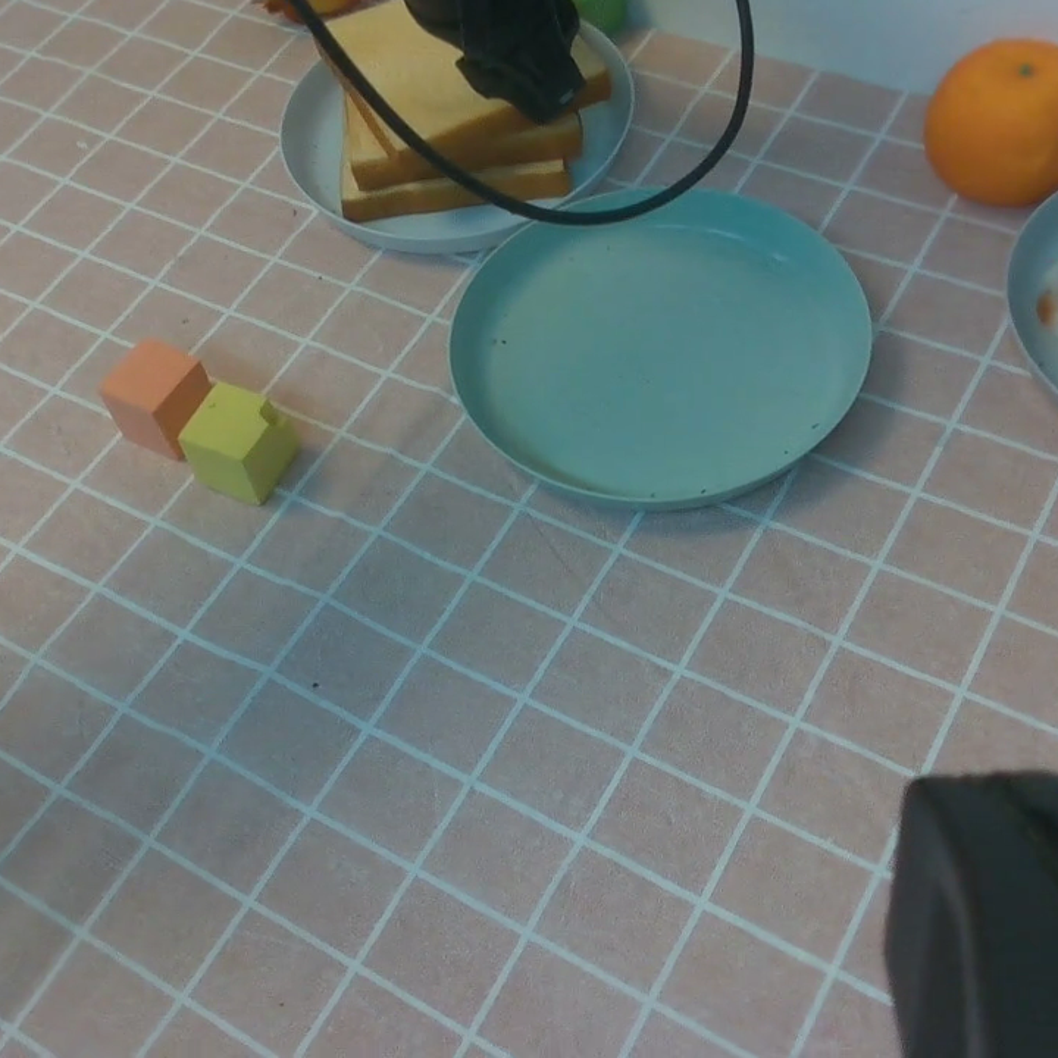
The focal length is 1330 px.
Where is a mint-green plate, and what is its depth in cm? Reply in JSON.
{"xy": [660, 335], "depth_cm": 63.3}
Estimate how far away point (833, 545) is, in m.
0.557
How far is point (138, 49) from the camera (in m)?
0.830
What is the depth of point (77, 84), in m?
0.817
